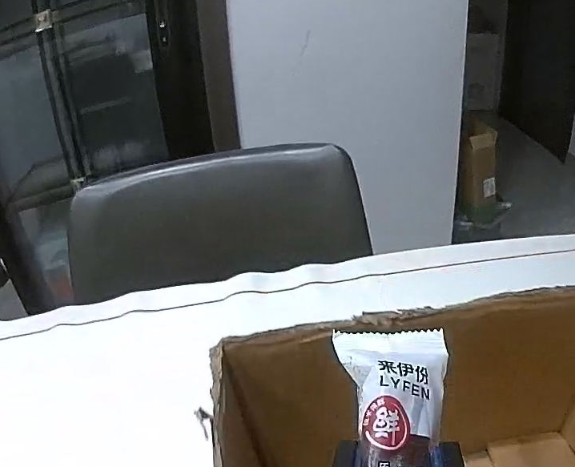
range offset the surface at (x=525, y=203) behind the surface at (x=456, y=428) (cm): 182.7
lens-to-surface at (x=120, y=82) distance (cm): 127.5
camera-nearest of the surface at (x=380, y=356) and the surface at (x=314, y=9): surface at (x=380, y=356)
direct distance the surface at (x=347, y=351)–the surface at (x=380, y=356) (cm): 1.1
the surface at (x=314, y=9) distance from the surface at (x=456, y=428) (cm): 107.7
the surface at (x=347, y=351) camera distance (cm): 13.4
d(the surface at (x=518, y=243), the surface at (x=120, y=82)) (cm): 112.7
